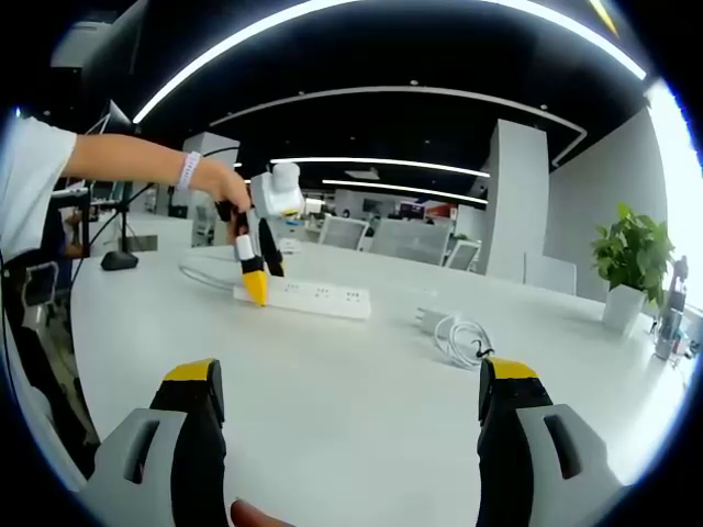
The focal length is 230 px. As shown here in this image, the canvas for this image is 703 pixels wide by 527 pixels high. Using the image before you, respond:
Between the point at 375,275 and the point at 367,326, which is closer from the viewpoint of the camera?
the point at 367,326

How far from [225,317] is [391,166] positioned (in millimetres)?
5057

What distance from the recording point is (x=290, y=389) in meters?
0.162

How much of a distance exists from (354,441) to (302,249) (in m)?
0.860

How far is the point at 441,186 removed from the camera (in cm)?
445.3

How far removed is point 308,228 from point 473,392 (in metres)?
2.786

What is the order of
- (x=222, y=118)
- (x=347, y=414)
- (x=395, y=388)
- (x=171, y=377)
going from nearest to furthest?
(x=171, y=377) < (x=347, y=414) < (x=395, y=388) < (x=222, y=118)

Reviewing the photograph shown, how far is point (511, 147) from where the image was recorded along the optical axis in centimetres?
199.5

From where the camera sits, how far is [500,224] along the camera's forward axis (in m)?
2.204

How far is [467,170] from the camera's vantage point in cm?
381.7

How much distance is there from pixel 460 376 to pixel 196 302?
1.142ft

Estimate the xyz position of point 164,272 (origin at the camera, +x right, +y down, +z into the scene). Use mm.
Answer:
(-376, 20, 360)

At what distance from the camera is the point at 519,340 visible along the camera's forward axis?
0.931ft

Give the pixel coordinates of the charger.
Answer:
(459, 335)

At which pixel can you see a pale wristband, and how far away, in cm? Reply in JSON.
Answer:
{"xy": [189, 170], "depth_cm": 24.1}

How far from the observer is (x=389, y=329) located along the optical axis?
30.3 cm

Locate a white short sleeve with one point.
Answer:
[31, 165]

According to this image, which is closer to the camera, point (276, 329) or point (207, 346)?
point (207, 346)

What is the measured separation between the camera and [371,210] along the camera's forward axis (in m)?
5.048

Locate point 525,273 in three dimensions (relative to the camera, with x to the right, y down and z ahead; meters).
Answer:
(0.944, 0.060, 0.993)
